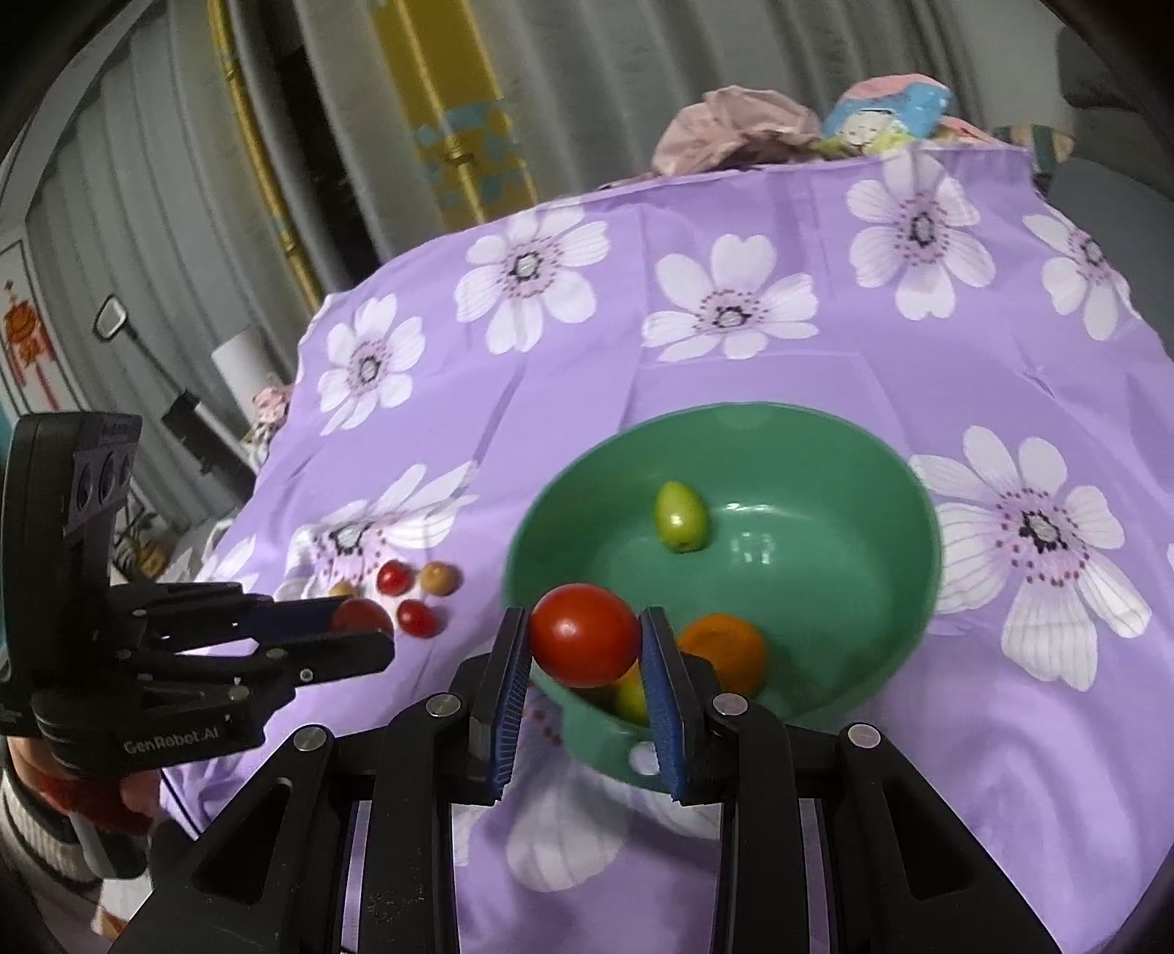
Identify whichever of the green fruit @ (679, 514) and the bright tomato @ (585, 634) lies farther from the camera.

The green fruit.

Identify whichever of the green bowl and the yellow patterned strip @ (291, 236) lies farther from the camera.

The yellow patterned strip.

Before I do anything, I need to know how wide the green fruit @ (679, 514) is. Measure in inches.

Around 1.3 inches.

